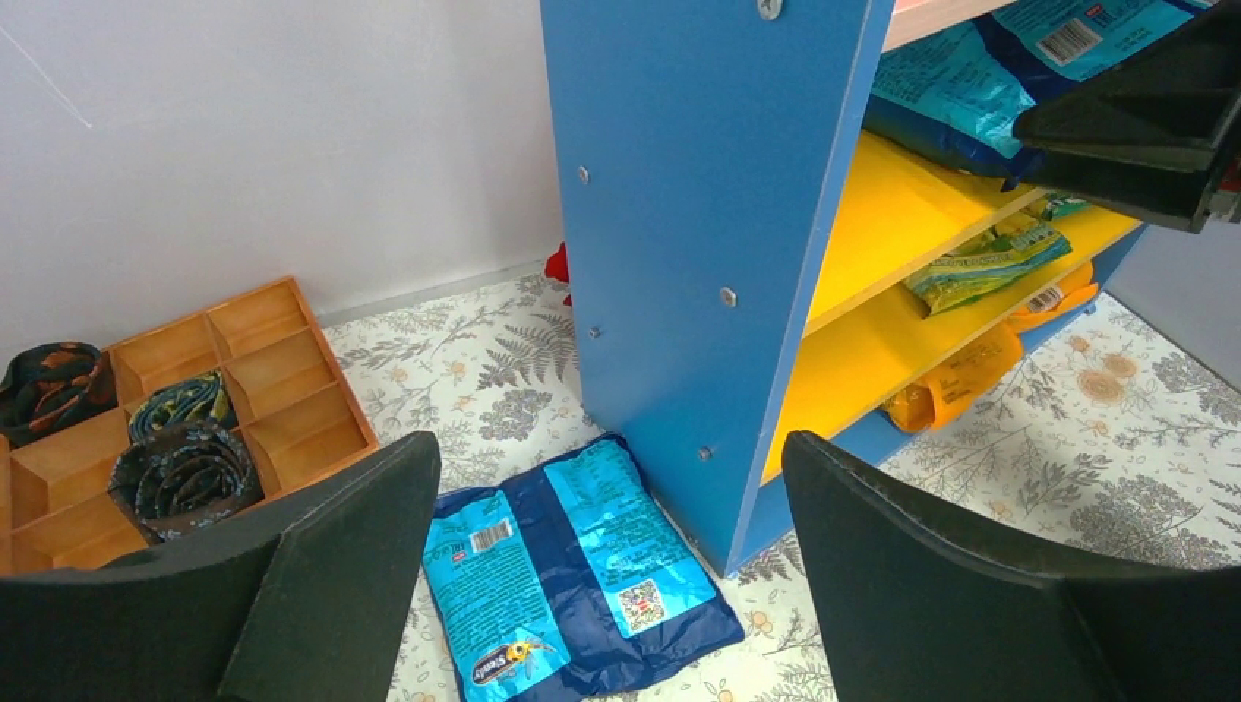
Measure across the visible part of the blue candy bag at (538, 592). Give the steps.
Actual span: about 17.6 cm
Endpoints: (446, 627), (680, 541)
Apparent span = sqrt((680 - 446)^2 + (627 - 541)^2) = 249 px
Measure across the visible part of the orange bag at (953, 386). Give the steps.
Actual span: about 13.6 cm
Endpoints: (897, 425), (1020, 341)
Apparent span = sqrt((1020 - 897)^2 + (425 - 341)^2) = 149 px
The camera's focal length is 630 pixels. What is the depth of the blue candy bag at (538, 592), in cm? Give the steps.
Distance from the camera = focal length * actual span / apparent span = 630 * 17.6 / 249 = 44.5 cm
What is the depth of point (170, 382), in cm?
60.6
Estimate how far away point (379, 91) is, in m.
0.55
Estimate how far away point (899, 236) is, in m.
0.32
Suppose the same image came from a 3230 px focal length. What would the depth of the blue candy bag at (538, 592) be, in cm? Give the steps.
Distance from the camera = focal length * actual span / apparent span = 3230 * 17.6 / 249 = 228.3 cm
